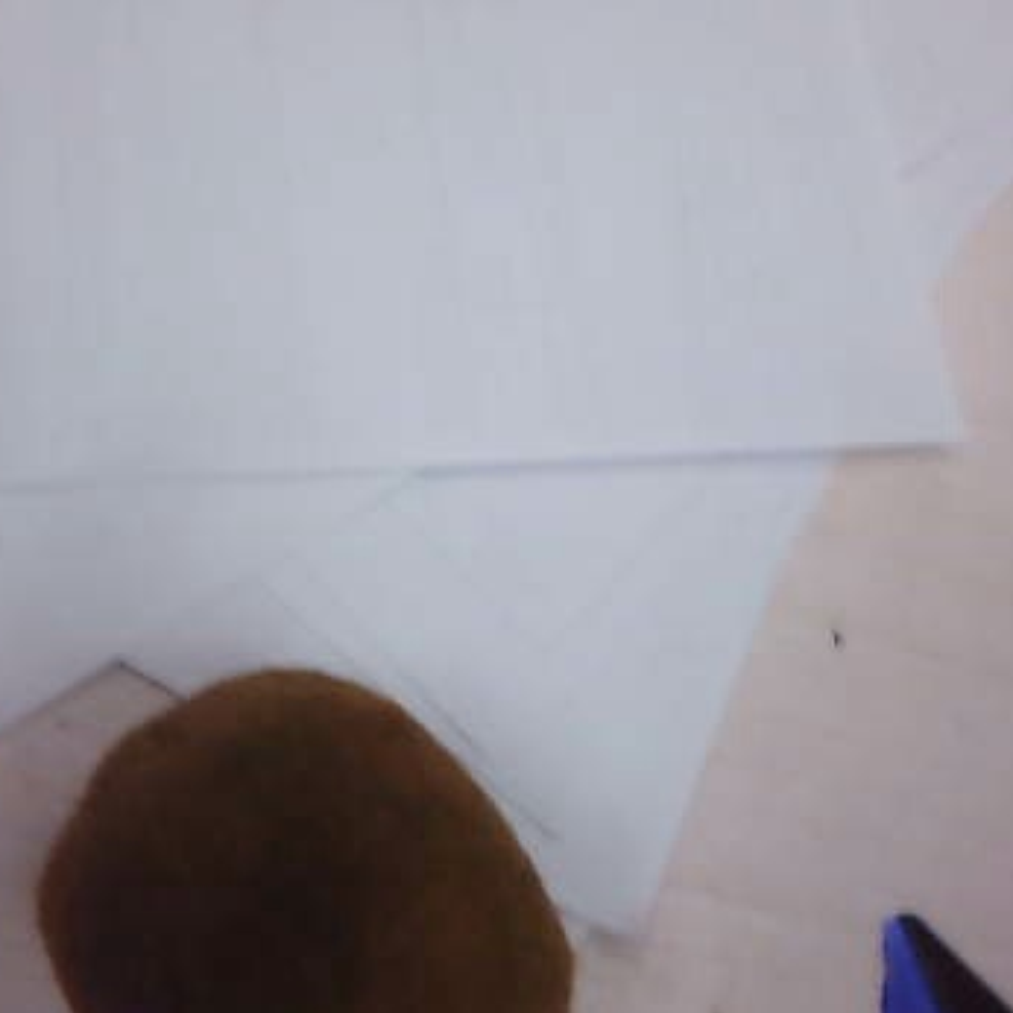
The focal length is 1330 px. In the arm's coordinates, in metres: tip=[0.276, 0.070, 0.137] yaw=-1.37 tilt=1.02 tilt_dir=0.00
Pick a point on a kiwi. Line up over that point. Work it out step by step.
Kiwi: at (303, 900)
Spot straight below the gripper: (243, 970)
Gap right in the picture: about 0.006 m
Gap up in the picture: about 0.007 m
Picture right, in the arm's axes = (cos(yaw), sin(yaw)) = (cos(-1.37), sin(-1.37)) = (0.199, -0.980)
Picture up, in the arm's axes = (-sin(yaw), cos(yaw)) = (0.980, 0.199)
Move = gap right * picture right + gap up * picture up = 0.006 * (0.199, -0.980) + 0.007 * (0.980, 0.199) = (0.008, -0.004) m
New position = tip + move = (0.276, 0.070) + (0.008, -0.004) = (0.284, 0.066) m
Distance to move = sqrt(0.008^2 + (-0.004)^2) = 0.009 m
Lined up already (within 0.02 m)? 0.009 < 0.02, so yes
